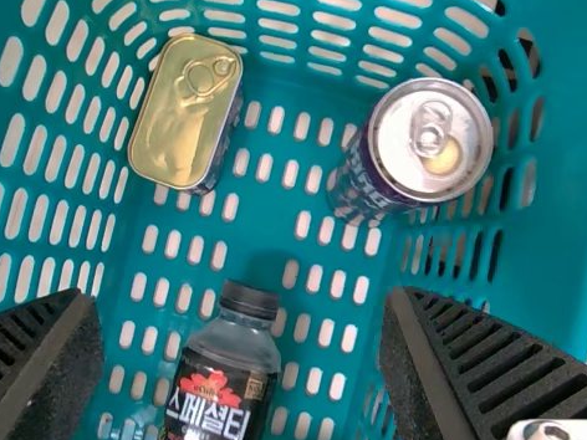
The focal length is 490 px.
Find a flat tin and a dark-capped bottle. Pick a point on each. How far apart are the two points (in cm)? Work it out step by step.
Flat tin: pixel (184, 112), depth ~ 32.0 cm
Dark-capped bottle: pixel (209, 435), depth ~ 29.6 cm
Gap across the image ~ 20.6 cm
Depth gap = 32.0 - 29.6 = 2.4 cm
Total distance = sqrt(gap across the image**2 + depth gap**2) = sqrt(20.6**2 + 2.4**2) = 20.7 cm
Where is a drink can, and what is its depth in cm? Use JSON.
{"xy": [428, 141], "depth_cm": 21.4}
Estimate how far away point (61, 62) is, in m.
0.251
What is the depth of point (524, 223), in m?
0.202
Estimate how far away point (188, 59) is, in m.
0.322
